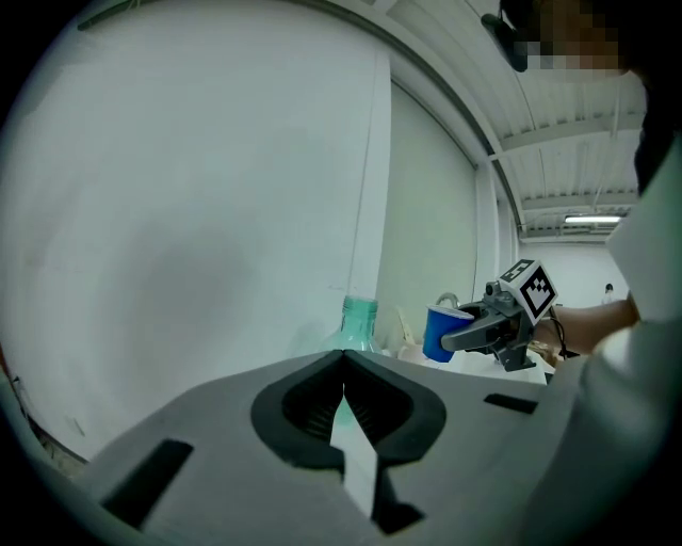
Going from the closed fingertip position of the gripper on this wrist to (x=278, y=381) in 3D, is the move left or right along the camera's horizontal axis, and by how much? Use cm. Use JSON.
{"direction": "left", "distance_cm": 3.7}

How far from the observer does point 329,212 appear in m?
0.390

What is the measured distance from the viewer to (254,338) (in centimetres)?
31.3

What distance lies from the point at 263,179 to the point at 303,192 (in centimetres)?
9.6

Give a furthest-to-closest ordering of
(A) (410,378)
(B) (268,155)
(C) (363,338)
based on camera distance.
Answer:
(B) (268,155)
(C) (363,338)
(A) (410,378)

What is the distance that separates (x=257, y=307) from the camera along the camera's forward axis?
318mm

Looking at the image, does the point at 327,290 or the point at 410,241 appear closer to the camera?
the point at 327,290

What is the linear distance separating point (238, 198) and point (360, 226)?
12.18 inches

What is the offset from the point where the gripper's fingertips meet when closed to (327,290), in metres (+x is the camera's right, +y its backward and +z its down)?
(-0.040, -0.284, -0.004)

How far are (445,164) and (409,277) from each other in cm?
109.6

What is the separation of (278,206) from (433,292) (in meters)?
0.976

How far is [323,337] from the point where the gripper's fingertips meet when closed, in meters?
0.308

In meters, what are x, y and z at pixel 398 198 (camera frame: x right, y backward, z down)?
(0.288, -0.739, -0.359)

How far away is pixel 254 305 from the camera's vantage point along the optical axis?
31.5 cm

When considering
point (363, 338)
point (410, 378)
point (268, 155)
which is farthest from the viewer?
point (268, 155)

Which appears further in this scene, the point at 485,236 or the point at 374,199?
the point at 485,236

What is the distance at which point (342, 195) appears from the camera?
40.6cm

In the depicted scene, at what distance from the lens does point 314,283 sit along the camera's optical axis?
0.378m

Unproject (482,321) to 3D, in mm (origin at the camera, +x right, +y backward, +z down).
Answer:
(190, -169, 68)

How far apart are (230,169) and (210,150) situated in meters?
0.074

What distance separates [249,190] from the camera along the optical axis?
0.302 meters

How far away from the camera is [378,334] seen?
0.576 meters

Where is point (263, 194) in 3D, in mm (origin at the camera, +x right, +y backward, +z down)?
(-170, -316, -168)

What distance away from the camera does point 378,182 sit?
18.16 inches

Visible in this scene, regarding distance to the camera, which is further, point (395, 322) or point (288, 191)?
point (395, 322)

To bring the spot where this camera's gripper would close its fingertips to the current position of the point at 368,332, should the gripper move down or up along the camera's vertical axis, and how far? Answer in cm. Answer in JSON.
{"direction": "down", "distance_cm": 6.0}

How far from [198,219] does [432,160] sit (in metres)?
1.363
